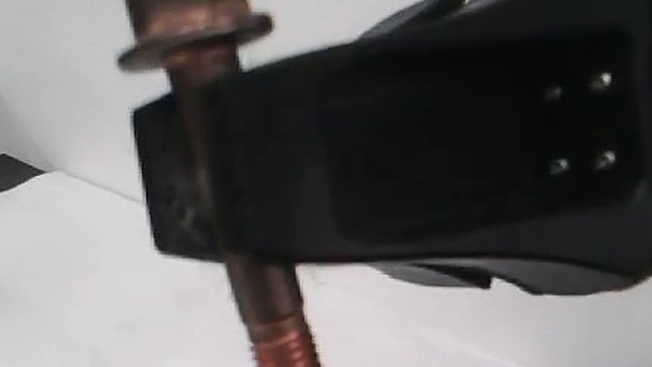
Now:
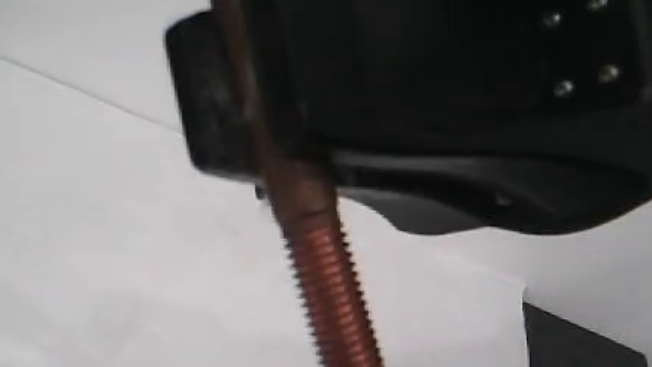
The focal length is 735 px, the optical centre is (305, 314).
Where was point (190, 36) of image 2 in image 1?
moved
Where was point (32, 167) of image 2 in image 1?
[101, 277]
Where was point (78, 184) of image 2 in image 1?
[142, 292]
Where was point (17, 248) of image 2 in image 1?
[86, 353]
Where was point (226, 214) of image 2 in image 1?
hidden
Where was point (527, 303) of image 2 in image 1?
out of view
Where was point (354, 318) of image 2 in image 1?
moved
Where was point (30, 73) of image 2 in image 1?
[101, 190]
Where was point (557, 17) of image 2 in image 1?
moved
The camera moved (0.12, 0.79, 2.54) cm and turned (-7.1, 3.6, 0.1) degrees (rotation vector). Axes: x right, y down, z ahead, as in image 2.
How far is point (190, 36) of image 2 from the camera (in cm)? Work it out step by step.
Same point in image 1: it moved, so can't triangulate
Estimated depth ≈ 12.1 cm
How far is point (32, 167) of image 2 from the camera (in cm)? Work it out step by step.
Same point in image 1: (101, 277)
Lens distortion: small
Without the rotation = (101, 277) rotated by (7.1, -3.6, -0.1) degrees = (47, 183)
Shift in y = 183 − 167 = 16 px
Pixels from centre = 183 − 314 = -131 px
Depth = (focal length × move down − pixels from centre × move ahead) / shift = (735 × 0.79 − (-131) × 2.54) / 16 = (580.65 − (-332.74)) / 16 = 913.39 / 16 = 57.1 cm
